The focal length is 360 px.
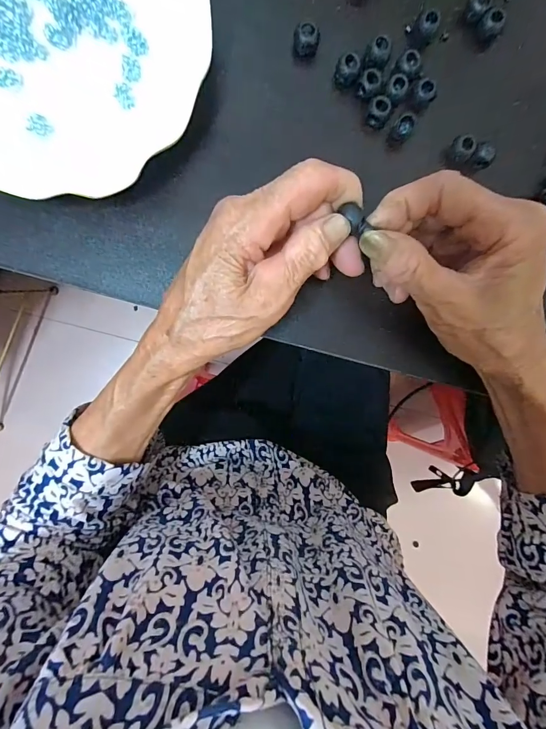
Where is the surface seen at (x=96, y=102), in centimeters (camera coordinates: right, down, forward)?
(-10.9, -16.1, 22.3)

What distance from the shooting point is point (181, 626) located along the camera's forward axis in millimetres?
181

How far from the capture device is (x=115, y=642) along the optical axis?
0.535 feet

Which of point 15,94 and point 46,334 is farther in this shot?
point 46,334

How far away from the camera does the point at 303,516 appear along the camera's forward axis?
330 millimetres

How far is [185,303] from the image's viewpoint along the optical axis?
0.602 ft

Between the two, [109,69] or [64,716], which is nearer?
[64,716]

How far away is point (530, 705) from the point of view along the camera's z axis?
0.231 metres

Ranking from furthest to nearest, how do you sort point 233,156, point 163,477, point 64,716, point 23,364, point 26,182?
point 23,364, point 163,477, point 233,156, point 26,182, point 64,716

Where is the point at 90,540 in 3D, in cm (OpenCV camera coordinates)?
(-13.4, 12.9, 26.7)

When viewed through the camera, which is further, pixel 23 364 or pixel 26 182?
pixel 23 364

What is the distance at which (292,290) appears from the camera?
0.600ft

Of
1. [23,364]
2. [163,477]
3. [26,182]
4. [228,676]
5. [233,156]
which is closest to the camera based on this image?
[228,676]

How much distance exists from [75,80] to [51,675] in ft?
1.019

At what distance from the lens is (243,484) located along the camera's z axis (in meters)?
0.356

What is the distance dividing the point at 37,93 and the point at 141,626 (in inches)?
12.05

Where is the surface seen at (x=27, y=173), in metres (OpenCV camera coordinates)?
(-0.143, -0.111, 0.211)

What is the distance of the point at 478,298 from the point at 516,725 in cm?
22.4

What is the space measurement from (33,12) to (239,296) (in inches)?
8.55

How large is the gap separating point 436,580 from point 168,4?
1192 millimetres

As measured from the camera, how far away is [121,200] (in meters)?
0.224

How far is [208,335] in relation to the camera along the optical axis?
0.187 m

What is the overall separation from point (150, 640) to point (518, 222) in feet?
0.856
